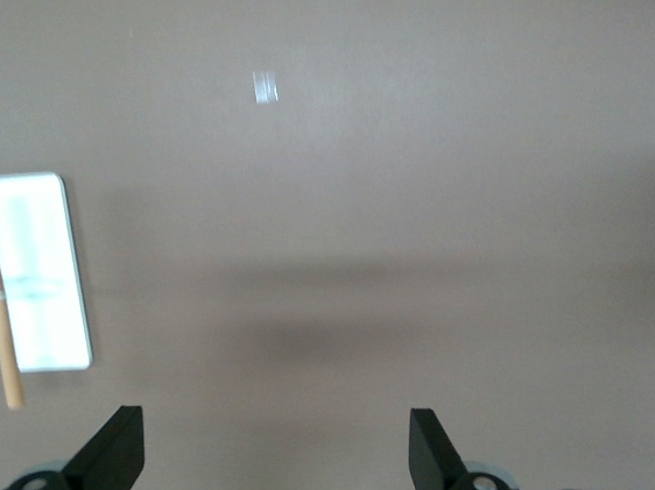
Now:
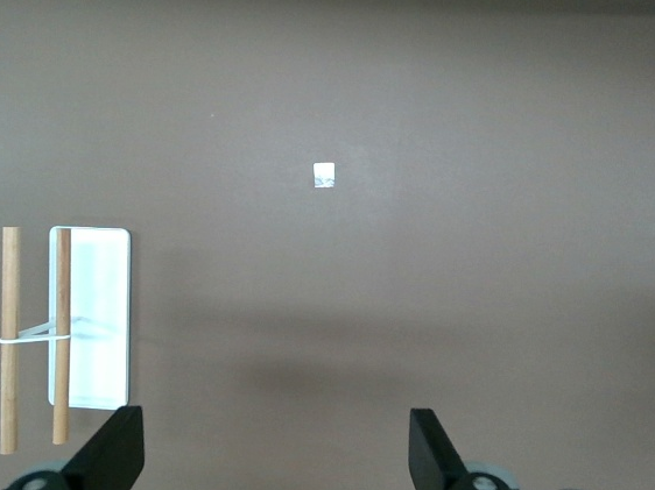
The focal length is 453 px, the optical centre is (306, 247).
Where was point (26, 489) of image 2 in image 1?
on the gripper
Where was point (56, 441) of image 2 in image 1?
[11, 407]
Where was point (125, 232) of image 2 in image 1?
[55, 175]
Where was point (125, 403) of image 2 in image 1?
[88, 359]
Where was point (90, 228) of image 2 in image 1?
[15, 175]
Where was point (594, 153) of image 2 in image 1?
[568, 25]
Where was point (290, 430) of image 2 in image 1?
[264, 367]
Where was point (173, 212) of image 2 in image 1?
[104, 149]
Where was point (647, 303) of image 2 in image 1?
[632, 190]
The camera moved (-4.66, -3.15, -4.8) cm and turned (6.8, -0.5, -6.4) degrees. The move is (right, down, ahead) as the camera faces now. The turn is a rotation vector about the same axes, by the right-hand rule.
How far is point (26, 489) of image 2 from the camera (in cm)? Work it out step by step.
Match in image 1: it moves with the camera, so can't triangulate
Depth by eye ≈ 10.1 cm
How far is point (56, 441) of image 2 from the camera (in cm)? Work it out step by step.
Match in image 1: (11, 407)
Lens distortion: small
With the camera's turn undone = (11, 407) rotated by (-6.8, 0.5, 6.4) degrees = (-17, 433)
Parallax in x = -17 - 56 = -73 px
Pixels from centre = -17 - 306 = -323 px
Depth = (focal length * move right - pixels from centre * move ahead) / parallax = (453 * (-4.66) - (-323) * (-4.8)) / (-73) = (-2110.98 - 1550.4) / (-73) = -3661.38 / (-73) = 50.2 cm
